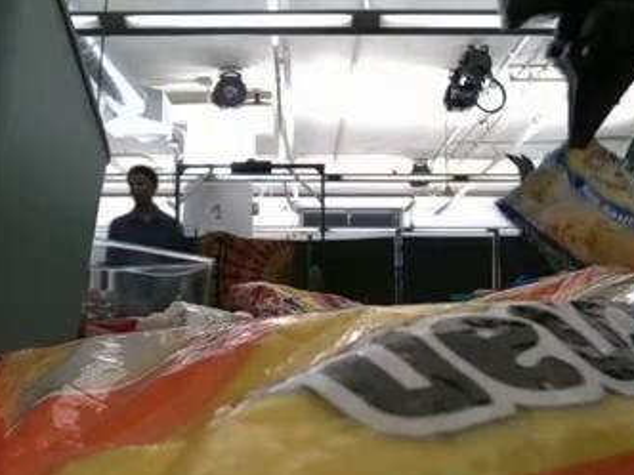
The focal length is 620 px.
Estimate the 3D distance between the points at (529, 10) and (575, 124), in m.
0.098
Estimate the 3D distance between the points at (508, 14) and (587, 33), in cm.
8.7
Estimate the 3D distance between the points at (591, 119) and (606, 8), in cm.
10.9
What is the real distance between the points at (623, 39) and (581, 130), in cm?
10.4
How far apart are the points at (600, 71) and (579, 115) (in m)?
0.035
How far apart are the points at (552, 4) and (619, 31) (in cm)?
8.2
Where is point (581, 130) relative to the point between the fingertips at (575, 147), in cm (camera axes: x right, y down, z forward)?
0.0, -1.2, -1.1
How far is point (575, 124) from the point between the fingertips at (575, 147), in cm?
2.1
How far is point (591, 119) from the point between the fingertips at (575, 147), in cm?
2.6
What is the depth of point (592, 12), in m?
0.411
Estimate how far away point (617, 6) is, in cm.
40.6
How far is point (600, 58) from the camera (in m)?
0.465
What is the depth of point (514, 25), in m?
0.486
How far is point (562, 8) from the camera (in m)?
0.475
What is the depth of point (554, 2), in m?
0.475
